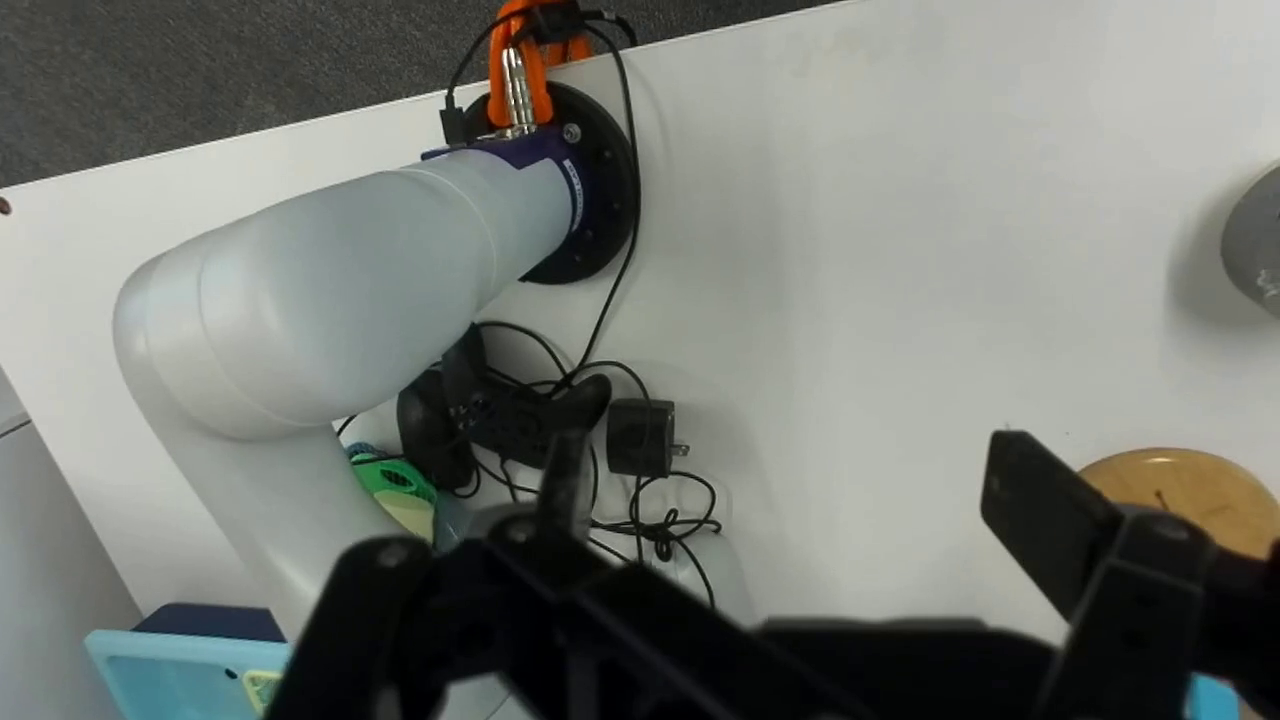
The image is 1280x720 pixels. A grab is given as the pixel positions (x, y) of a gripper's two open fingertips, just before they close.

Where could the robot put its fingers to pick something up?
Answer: [[600, 439], [689, 435]]

